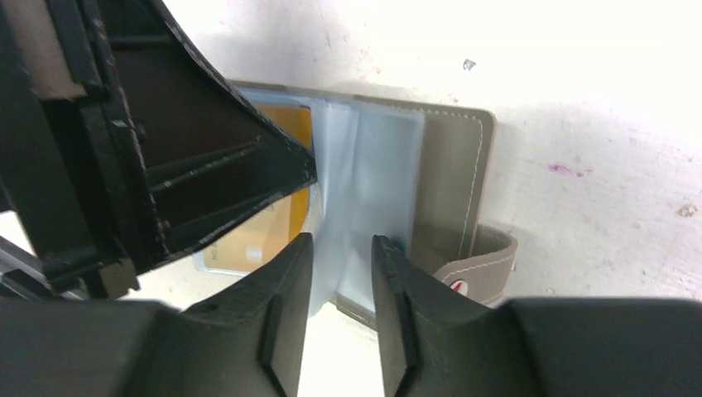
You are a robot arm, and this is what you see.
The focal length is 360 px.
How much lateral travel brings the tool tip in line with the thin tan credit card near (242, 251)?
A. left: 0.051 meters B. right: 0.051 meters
A.
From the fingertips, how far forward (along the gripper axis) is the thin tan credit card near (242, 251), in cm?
1.5 centimeters
